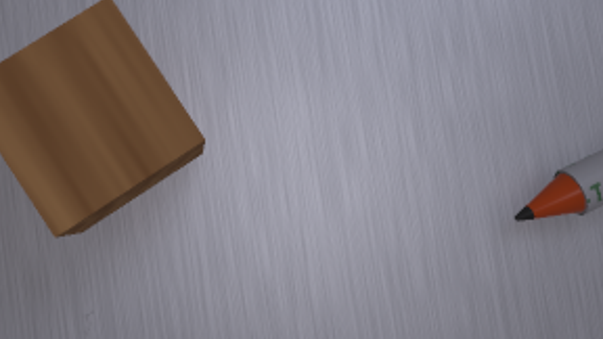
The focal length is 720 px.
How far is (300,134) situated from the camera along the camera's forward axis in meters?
0.202

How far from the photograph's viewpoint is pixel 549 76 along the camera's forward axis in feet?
0.701

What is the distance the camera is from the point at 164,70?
19.7 centimetres

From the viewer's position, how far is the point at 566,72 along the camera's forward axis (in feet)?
0.704

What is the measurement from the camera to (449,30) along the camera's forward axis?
0.210 m

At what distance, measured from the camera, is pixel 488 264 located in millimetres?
208

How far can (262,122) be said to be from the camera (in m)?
0.200

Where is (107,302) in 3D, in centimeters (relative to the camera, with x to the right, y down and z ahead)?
(-5.2, 3.6, 19.1)

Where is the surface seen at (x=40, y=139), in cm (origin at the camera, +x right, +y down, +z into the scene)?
(-5.7, -0.7, 15.3)

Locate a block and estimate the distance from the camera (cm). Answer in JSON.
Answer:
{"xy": [84, 120], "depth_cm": 15.5}

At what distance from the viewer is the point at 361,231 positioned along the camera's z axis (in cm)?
20.3
